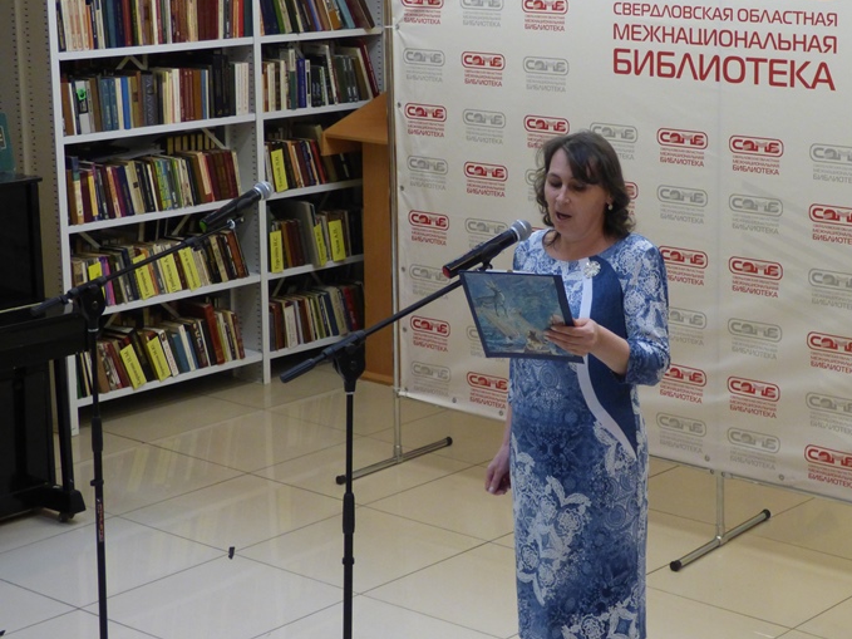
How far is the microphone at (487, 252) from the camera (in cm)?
426.9
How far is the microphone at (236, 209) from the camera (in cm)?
502.9
